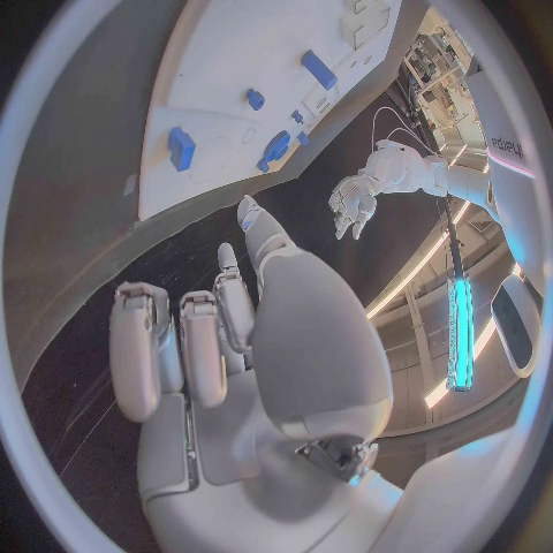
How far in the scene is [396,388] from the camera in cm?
178.8

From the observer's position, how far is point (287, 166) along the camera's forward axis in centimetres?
47.5

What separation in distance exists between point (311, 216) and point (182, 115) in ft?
3.595

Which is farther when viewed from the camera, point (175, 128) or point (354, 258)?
point (354, 258)

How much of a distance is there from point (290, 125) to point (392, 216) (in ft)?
3.986

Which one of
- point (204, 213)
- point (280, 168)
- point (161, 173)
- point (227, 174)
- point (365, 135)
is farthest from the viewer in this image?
point (365, 135)

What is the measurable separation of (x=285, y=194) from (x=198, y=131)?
3.335ft

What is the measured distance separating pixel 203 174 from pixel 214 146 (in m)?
0.039

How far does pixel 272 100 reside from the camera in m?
0.142

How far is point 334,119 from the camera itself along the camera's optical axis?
0.361 m

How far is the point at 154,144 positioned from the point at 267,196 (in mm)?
1053

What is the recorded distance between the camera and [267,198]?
1.070 metres

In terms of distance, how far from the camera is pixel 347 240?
1.116m

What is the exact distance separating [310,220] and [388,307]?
270.1 centimetres

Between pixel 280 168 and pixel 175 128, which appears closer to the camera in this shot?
pixel 175 128

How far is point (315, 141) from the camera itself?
17.09 inches

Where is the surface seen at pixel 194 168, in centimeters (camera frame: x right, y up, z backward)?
(-8.9, 9.9, -15.1)

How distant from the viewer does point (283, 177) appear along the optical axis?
1.915 feet

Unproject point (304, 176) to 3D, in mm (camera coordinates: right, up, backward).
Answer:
(230, 550, -980)

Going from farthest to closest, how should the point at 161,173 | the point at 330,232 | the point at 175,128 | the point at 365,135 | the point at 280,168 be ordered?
the point at 330,232 > the point at 365,135 > the point at 280,168 > the point at 161,173 > the point at 175,128

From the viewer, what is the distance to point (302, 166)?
64.7cm

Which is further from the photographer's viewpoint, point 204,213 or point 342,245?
point 342,245

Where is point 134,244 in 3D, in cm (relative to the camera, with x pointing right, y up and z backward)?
(-18.7, 3.4, -16.1)
